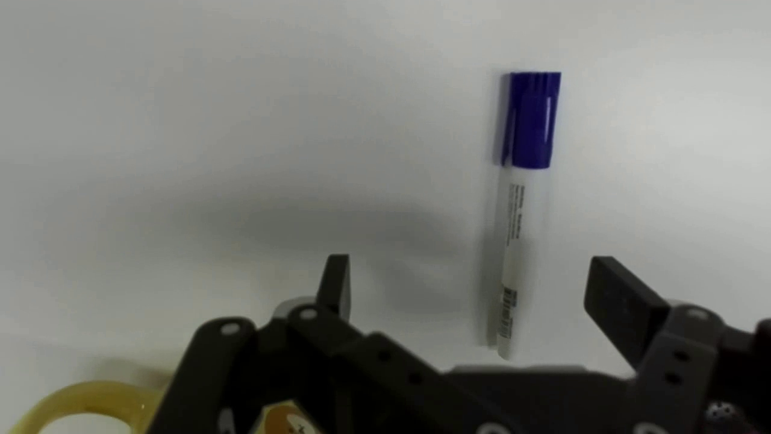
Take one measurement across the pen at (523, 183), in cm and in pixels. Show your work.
Actual span ~ 13.3 cm
Endpoints: (505, 358), (535, 72)
Span in pixels = sqrt((535 - 505)**2 + (358 - 72)**2) = 288 px
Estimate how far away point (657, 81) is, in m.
0.19
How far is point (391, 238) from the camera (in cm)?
19.3
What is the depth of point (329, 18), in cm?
16.1
